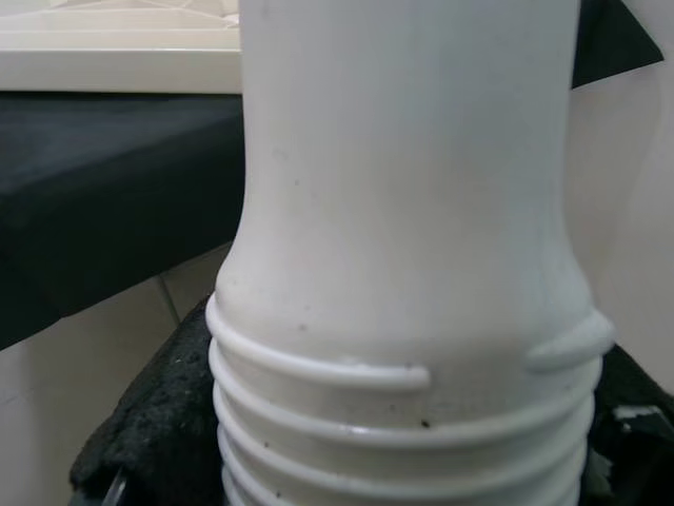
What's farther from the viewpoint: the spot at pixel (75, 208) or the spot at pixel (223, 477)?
The spot at pixel (75, 208)
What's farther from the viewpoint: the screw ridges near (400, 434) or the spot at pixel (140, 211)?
The spot at pixel (140, 211)
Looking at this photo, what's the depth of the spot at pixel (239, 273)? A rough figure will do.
6 centimeters
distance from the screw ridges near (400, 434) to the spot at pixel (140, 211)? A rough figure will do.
33 centimeters
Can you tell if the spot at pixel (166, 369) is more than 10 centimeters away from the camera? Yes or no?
No
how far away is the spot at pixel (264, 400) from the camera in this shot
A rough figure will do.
6 centimeters
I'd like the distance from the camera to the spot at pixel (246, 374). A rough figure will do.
6 centimeters
